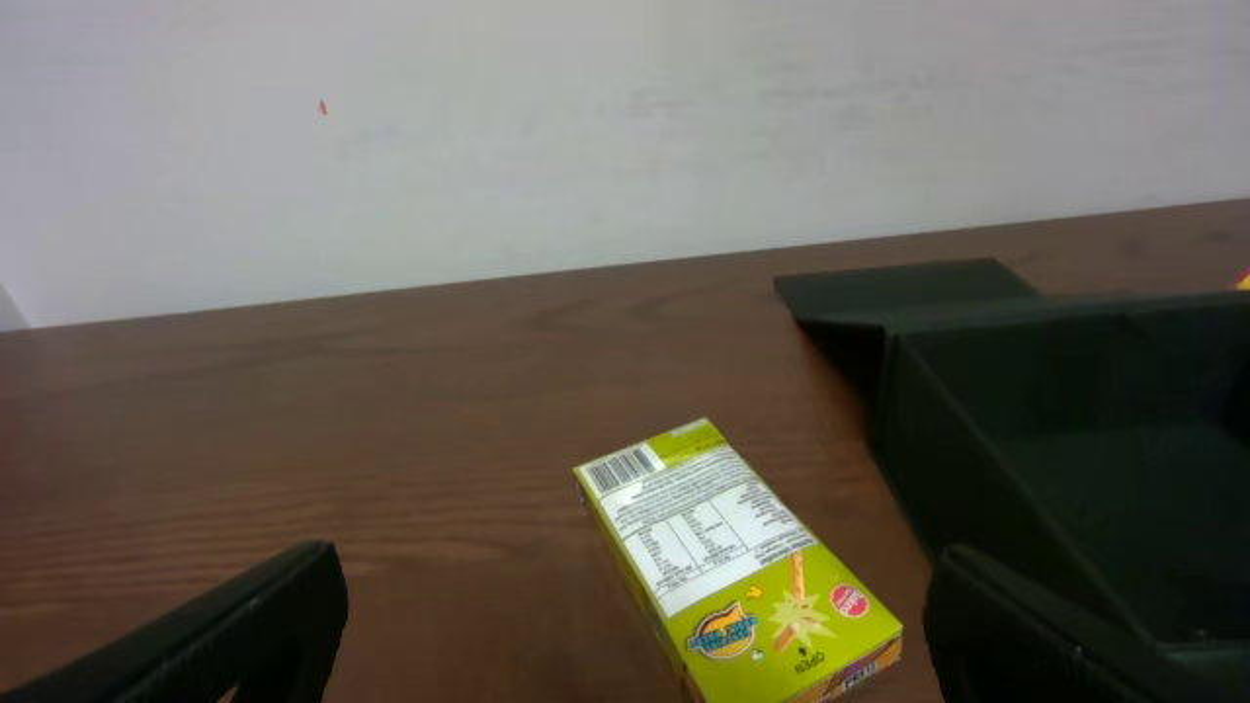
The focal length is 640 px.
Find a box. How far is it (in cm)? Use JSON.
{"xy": [774, 627], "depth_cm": 24.1}
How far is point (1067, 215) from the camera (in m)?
0.622
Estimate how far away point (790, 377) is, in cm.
42.9
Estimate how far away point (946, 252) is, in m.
0.577
